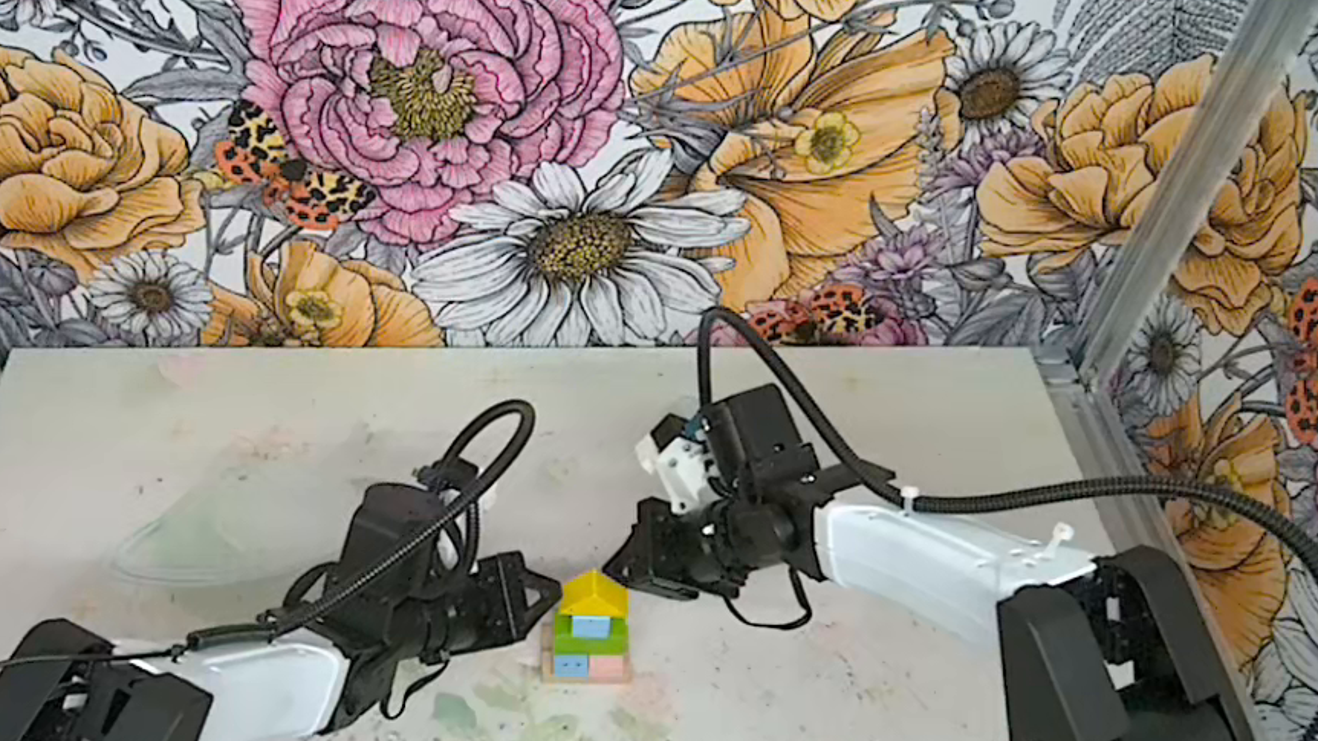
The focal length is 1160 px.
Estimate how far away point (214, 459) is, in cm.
114.1
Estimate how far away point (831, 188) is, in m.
1.112
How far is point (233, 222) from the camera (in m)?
1.137
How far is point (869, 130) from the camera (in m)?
1.071
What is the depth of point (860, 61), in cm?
101.9
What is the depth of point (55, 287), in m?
1.193
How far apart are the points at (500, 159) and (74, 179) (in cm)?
40.3
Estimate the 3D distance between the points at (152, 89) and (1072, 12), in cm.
79.7
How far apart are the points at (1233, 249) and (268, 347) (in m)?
0.945
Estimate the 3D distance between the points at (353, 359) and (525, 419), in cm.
53.6
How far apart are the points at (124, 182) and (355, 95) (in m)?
0.245
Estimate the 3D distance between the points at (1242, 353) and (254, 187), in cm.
92.3
